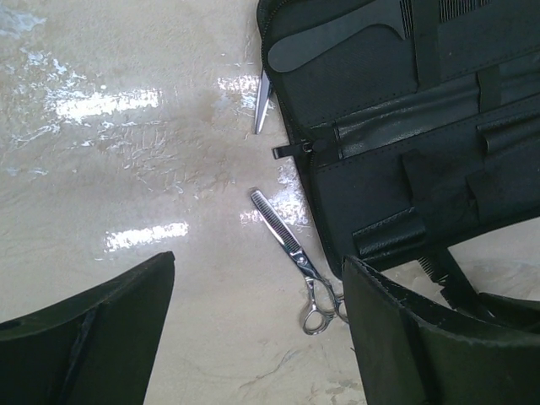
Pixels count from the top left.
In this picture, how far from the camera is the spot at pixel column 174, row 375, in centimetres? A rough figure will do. ~29 centimetres
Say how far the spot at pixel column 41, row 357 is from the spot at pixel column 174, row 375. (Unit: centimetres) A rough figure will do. ~26 centimetres
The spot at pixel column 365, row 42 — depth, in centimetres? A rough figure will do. ~22 centimetres
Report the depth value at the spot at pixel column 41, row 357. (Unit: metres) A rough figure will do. ~0.06 metres
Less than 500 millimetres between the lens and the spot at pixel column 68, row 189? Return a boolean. True
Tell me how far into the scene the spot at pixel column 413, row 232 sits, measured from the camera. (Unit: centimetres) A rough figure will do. ~25 centimetres
